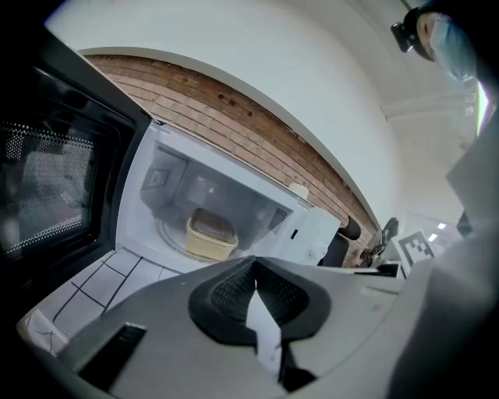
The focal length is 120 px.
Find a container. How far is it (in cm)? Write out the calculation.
Pixel: (211, 236)
Edge pixels: (186, 226), (236, 247)
Size in pixels = √((236 − 186)² + (247 − 226)²) = 54 px
Physical size ≈ 10.9 cm
Depth = focal length × physical size / size in pixels = 120 × 10.9 / 54 = 24.2 cm
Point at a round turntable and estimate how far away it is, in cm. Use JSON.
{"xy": [168, 238], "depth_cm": 21.1}
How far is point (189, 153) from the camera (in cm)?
15.9
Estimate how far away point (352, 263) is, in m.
1.308
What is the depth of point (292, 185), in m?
0.627
